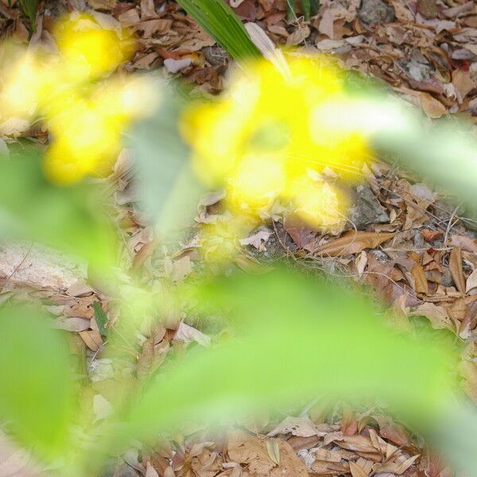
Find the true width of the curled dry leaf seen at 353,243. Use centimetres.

Roughly 2.0 centimeters.

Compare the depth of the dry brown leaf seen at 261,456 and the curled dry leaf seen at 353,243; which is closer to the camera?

The dry brown leaf.

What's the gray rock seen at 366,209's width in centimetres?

Roughly 3.8 centimeters.

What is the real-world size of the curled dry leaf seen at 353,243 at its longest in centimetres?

Roughly 7.1 centimeters.

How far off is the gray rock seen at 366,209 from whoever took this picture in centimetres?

Roughly 82.9 centimeters.

